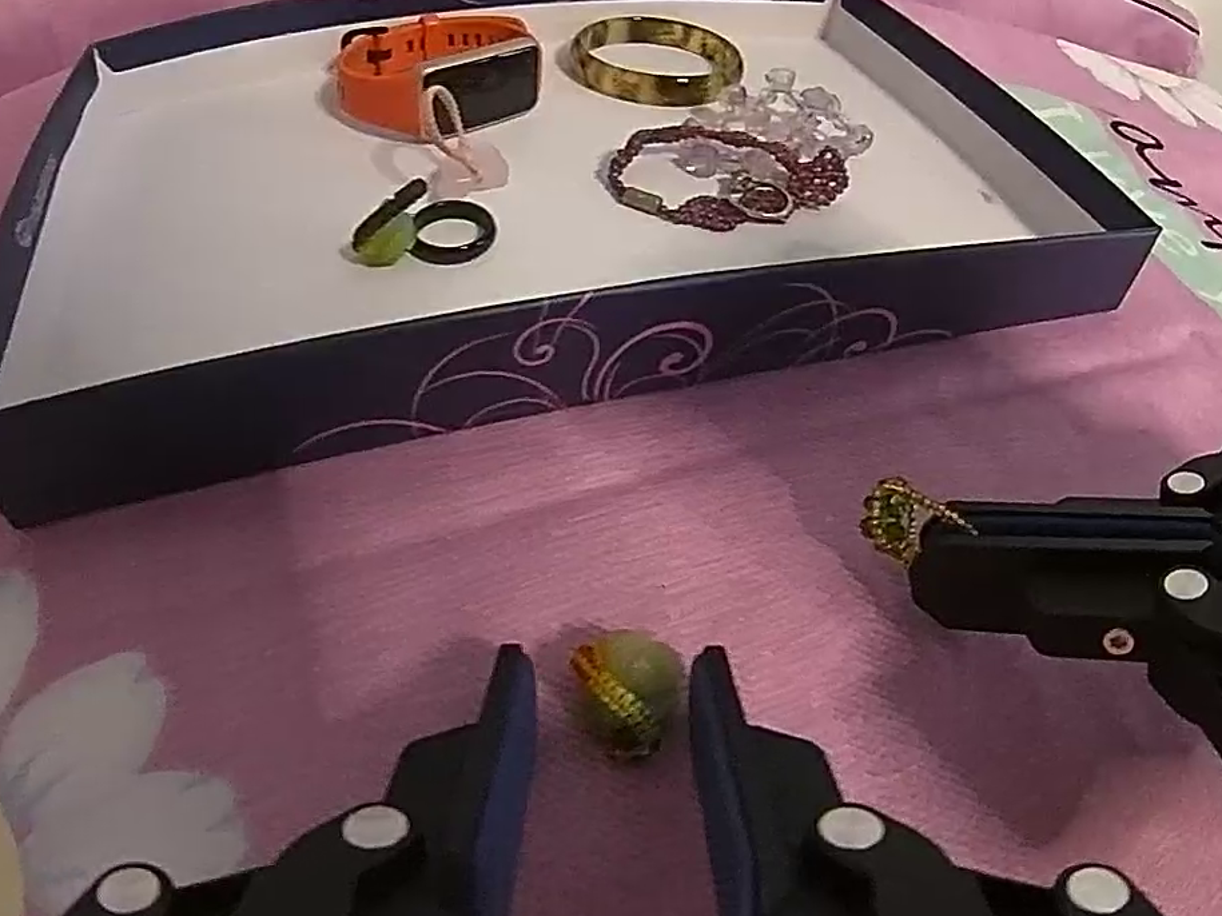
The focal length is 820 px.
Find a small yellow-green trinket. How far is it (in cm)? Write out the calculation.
Pixel: (633, 676)
Edge pixels: (619, 631), (645, 758)
Apparent size = sqrt((645 - 619)**2 + (758 - 631)**2) = 130 px
Physical size ~ 2.0 cm
Depth = focal length * physical size / apparent size = 820 * 2.0 / 130 = 12.6 cm
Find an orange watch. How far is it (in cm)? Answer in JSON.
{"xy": [484, 60], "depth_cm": 21.6}
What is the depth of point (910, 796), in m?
0.12
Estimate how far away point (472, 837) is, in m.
0.08
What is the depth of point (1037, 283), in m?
0.19
